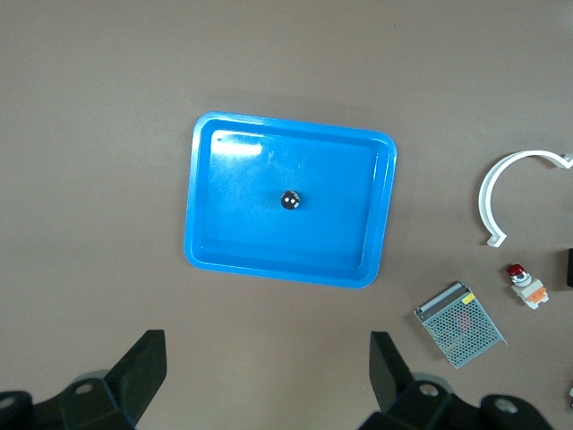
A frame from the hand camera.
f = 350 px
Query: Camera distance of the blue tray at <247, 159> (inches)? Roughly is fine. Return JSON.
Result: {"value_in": 23}
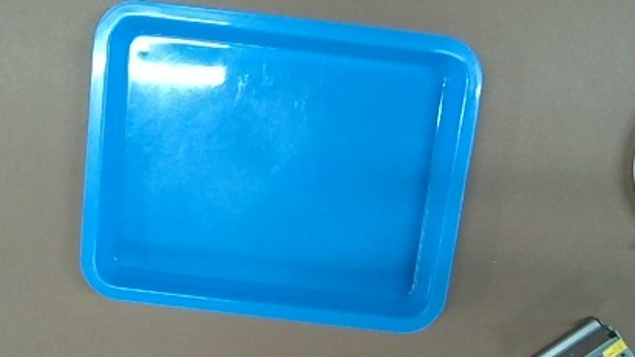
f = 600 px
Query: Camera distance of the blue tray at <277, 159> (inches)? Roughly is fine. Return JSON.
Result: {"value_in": 22}
